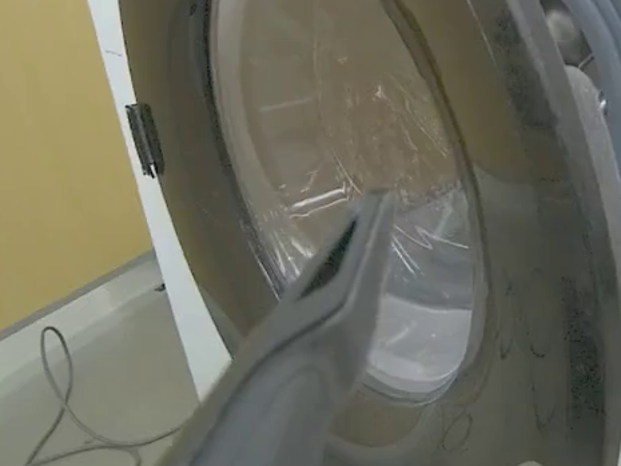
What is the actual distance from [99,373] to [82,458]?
8.11 inches

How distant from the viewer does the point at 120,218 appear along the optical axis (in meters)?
1.321

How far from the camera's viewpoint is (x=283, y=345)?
0.288 feet

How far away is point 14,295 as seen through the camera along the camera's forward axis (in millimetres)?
1204

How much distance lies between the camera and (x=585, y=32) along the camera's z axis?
1.234 feet

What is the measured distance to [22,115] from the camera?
1162mm

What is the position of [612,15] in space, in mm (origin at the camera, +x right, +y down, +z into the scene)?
(181, -134, 364)

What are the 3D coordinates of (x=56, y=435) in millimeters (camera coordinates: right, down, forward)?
(-337, 278, 1061)

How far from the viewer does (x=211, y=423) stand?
0.077m

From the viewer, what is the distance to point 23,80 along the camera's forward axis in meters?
1.155

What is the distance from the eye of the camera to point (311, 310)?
92mm

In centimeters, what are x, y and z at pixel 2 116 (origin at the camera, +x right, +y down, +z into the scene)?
(-45.3, -18.1, 114.4)

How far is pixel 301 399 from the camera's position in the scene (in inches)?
3.21
